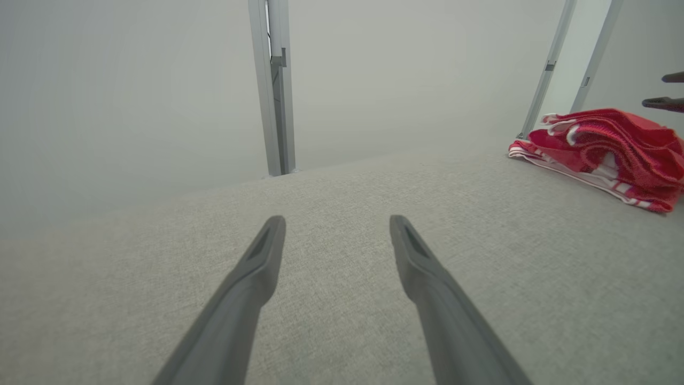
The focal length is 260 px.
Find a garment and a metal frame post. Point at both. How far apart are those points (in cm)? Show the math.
Garment: at (604, 149), depth ~ 28.2 cm
Metal frame post: at (272, 107), depth ~ 56.2 cm
Difference across the image ~ 46.9 cm
Depth difference = 56.2 - 28.2 = 28.0 cm
Distance = sqrt(difference across the image**2 + depth difference**2) = sqrt(46.9**2 + 28.0**2) = 54.6 cm
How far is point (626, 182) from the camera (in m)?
0.275
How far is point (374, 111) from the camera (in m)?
0.687
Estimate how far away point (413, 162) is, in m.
0.366
